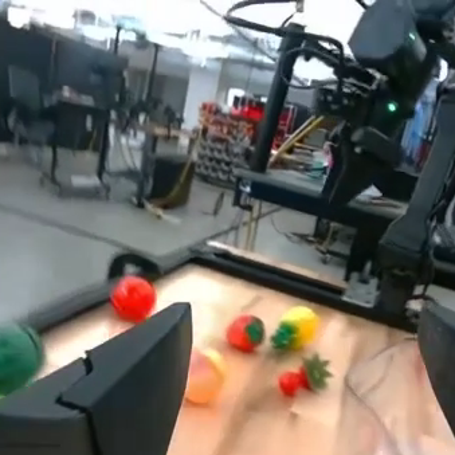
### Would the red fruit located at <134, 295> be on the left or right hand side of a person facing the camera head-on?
right

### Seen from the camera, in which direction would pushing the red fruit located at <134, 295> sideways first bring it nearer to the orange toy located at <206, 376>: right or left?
right

